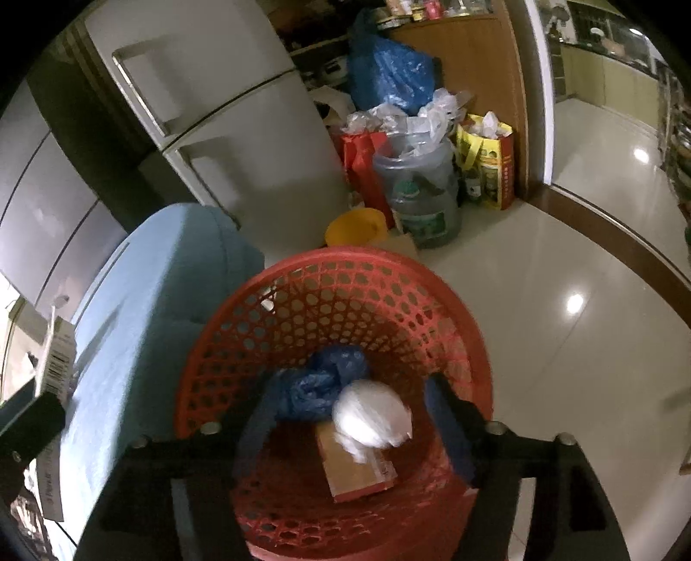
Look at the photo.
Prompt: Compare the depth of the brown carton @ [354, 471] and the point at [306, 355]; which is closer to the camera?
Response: brown carton @ [354, 471]

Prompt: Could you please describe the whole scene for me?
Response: A red perforated basket sits in front of the gripper, holding a crumpled blue item, a crumpled white item and a small brown box. A light blue covered surface is on the left, with a pale two-door fridge behind it. Bags and containers are gathered at the back, and a doorway on the right leads to another tiled room.

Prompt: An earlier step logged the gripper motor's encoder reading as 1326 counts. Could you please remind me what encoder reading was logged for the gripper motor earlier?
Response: 1326 counts

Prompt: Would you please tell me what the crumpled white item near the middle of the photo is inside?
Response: A red basket with holes

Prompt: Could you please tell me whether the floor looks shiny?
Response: Yes, the floor is shiny and reflects the light.

